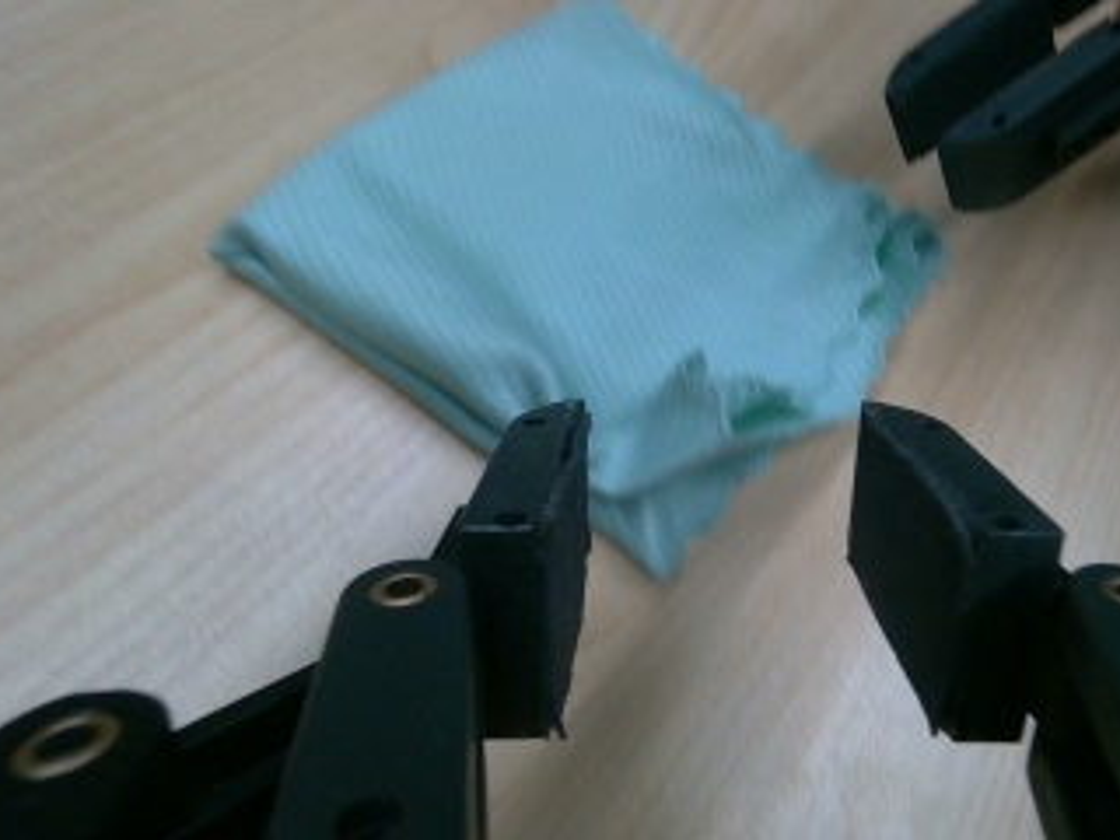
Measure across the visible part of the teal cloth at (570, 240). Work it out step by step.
Actual size ≈ 12.4 cm
Edge pixels: (385, 109), (824, 422)
Apparent size = √((824 - 385)² + (422 - 109)²) = 539 px
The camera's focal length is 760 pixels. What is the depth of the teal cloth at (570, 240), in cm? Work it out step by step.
Depth = focal length · actual size / apparent size = 760 · 12.4 / 539 = 17.5 cm
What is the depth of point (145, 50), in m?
0.19
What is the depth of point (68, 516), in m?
0.13
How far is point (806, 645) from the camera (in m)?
0.14
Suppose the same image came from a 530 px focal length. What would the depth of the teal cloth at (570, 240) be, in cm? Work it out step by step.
Depth = focal length · actual size / apparent size = 530 · 12.4 / 539 = 12.2 cm
